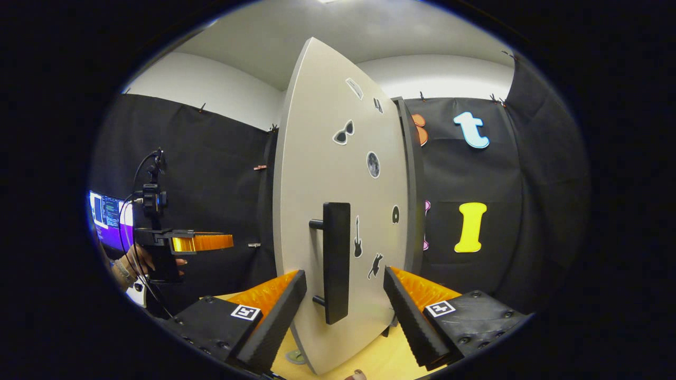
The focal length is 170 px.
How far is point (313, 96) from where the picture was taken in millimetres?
172

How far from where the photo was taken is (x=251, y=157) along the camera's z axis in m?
1.242

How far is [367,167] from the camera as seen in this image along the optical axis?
0.252 meters

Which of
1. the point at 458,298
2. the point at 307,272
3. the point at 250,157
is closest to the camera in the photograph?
the point at 458,298

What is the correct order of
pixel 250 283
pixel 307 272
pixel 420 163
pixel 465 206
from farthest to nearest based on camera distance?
pixel 250 283
pixel 465 206
pixel 420 163
pixel 307 272

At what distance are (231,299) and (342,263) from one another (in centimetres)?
10.6

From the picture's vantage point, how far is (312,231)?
0.519 feet

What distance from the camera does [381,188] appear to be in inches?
11.11

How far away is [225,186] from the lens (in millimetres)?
966

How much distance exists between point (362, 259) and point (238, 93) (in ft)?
7.260

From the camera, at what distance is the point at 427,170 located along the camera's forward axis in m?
0.812

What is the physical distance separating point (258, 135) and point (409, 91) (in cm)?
133.0

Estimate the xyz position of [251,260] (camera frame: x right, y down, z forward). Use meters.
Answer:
(-0.638, 0.552, 1.026)

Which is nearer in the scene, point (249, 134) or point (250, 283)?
point (250, 283)

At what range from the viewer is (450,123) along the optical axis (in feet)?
2.495

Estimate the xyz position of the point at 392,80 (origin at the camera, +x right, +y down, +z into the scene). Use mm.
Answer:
(426, -1039, 1018)

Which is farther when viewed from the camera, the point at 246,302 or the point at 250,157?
the point at 250,157

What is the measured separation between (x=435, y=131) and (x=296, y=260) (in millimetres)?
1013

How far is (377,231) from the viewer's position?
262mm

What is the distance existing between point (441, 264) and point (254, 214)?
1.321 meters

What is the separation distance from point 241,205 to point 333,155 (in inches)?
44.57

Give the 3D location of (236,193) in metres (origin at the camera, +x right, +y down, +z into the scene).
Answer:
(-0.733, -0.002, 1.054)

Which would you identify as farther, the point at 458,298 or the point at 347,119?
the point at 347,119
